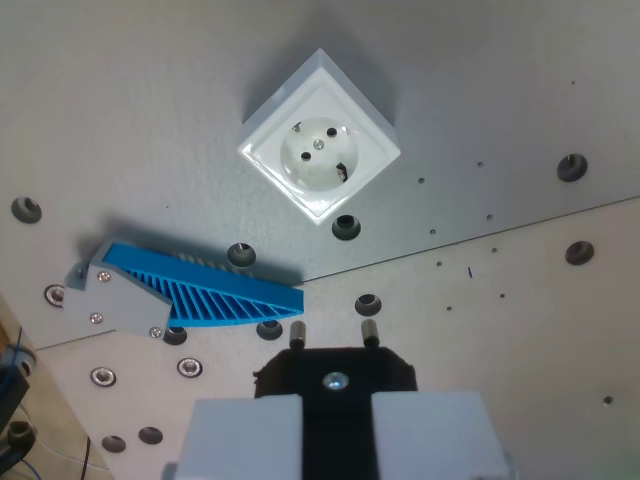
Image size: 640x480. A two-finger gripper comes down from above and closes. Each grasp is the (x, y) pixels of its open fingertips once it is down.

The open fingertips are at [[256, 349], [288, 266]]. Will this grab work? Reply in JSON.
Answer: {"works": false, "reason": "off_balance"}

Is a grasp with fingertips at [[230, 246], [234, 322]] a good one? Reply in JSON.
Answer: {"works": true}

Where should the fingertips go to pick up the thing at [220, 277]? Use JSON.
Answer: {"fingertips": [[214, 335], [246, 241]]}

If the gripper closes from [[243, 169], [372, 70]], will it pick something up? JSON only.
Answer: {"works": true}

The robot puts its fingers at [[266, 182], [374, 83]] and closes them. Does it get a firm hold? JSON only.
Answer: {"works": true}

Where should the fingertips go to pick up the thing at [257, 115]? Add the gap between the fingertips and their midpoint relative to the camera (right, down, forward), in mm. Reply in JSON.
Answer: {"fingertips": [[265, 185], [376, 81]], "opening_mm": 82, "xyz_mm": [-2, -63, 326]}

